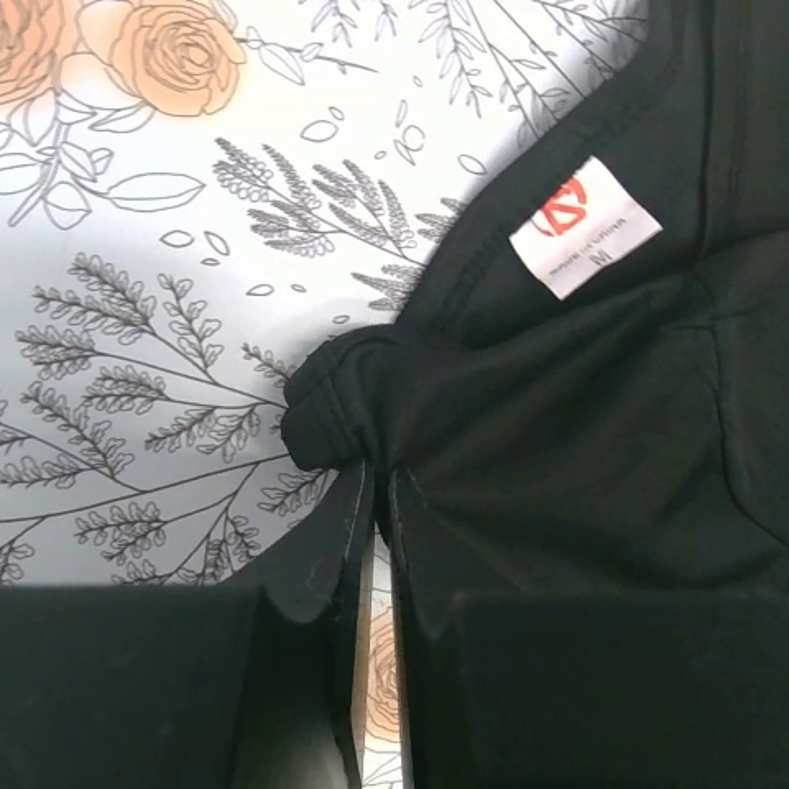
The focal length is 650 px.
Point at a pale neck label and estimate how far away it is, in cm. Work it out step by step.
Location: (590, 222)
Opposite edges: (537, 277), (627, 192)
Apparent size = √((627 − 537)² + (277 − 192)²) = 124 px
Actual size ≈ 3.3 cm
Distance from the camera = focal length × actual size / apparent size = 650 × 3.3 / 124 = 17.3 cm
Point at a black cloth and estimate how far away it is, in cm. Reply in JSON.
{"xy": [697, 423], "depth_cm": 18.7}
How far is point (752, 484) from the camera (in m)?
0.196
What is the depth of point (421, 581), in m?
0.081
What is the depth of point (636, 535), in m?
0.184
